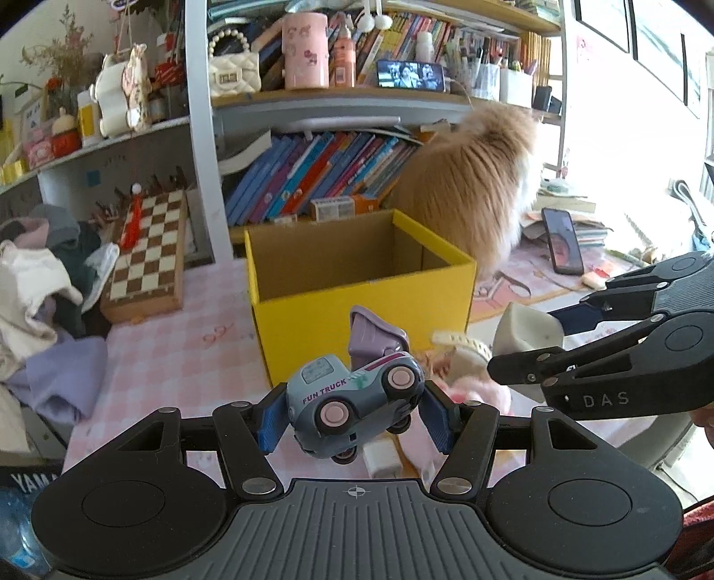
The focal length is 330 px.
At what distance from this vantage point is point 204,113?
48.5cm

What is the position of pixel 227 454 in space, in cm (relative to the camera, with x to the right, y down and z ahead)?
(-3.1, 3.4, 6.8)

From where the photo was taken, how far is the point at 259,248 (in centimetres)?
47.2

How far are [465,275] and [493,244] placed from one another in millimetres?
227

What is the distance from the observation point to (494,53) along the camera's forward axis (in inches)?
22.42

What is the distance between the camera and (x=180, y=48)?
42.8cm

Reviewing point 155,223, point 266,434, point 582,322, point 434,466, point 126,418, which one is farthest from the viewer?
point 155,223

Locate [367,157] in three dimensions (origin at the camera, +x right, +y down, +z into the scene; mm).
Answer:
(21, -350, 721)

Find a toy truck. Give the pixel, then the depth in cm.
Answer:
(355,397), 11.5 cm

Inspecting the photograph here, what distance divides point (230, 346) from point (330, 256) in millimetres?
207

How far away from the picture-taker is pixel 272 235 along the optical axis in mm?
470

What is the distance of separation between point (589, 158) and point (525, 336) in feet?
5.012

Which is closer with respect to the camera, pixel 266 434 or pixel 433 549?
pixel 433 549

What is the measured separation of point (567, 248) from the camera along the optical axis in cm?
59.8

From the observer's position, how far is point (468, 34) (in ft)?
1.940

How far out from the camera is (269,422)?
0.105 m

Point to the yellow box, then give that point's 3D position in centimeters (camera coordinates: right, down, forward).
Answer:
[312,327], at (-4.4, 1.9, 31.7)

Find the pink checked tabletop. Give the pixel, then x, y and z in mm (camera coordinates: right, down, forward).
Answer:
[179, 348], at (-249, 57, 415)

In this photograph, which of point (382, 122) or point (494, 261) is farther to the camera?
point (382, 122)

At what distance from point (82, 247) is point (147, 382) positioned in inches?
13.59
